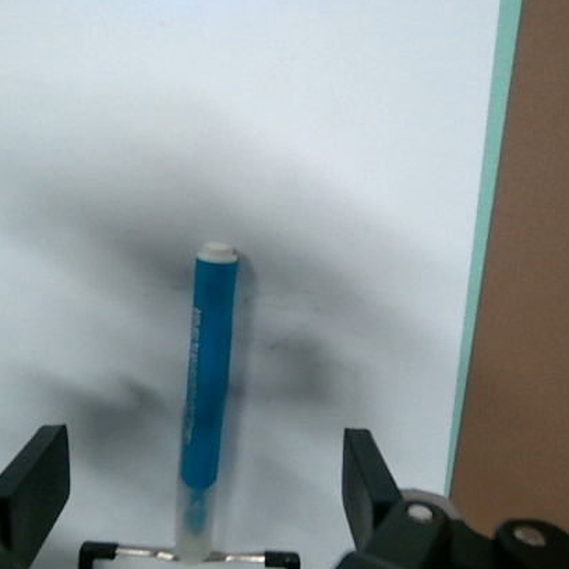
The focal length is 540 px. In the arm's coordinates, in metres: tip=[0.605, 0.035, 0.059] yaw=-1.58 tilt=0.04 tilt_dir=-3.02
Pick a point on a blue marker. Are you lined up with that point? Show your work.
Blue marker: at (211, 374)
Where the gripper would land: (216, 387)
Offset right in the image: about -0.002 m
Offset up in the image: about 0.005 m
Image right, in the arm's axes = (cos(yaw), sin(yaw)) = (cos(-1.58), sin(-1.58)) = (-0.009, -1.000)
Image up, in the arm's axes = (-sin(yaw), cos(yaw)) = (1.000, -0.009)
Move = offset right * image right + offset up * image up = -0.002 * (-0.009, -1.000) + 0.005 * (1.000, -0.009) = (0.005, 0.002) m
New position = tip + move = (0.605, 0.035) + (0.005, 0.002) = (0.610, 0.037) m
Distance to move = sqrt(0.005^2 + 0.002^2) = 0.005 m
Lined up (within 0.02 m)? 0.005 < 0.02, so yes
